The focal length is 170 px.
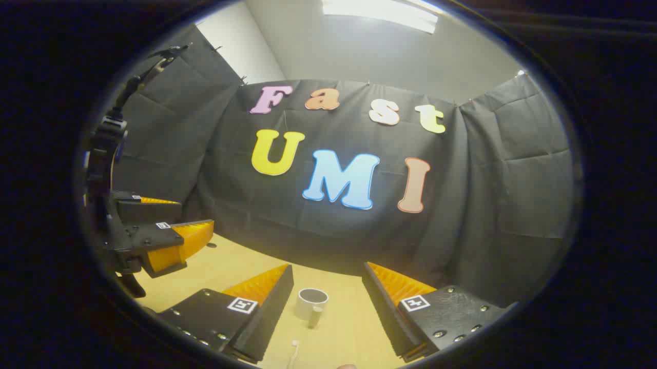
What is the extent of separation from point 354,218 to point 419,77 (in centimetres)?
196.9

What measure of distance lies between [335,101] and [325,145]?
14.58 inches

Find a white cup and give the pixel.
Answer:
(311, 303)

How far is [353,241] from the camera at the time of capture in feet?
2.39

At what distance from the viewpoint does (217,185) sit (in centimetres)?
89.7

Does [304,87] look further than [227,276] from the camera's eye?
Yes

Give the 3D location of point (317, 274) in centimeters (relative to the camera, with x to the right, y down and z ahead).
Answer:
(-4.8, 41.4, 61.4)

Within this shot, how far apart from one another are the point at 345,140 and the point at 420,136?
42.2 centimetres

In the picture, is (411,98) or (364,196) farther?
(411,98)

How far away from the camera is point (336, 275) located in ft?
2.06

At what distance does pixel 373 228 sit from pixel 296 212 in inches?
15.19

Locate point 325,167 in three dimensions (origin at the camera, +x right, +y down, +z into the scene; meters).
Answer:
(-0.018, -0.120, 0.816)

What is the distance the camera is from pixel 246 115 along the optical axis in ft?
3.19

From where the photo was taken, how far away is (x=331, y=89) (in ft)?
3.04

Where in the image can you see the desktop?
[339, 333]

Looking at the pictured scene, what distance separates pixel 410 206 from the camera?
700 millimetres

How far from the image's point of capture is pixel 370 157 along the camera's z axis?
0.78 meters

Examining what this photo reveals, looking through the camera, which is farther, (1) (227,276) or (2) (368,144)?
(2) (368,144)

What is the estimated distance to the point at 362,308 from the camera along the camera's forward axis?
15.29 inches
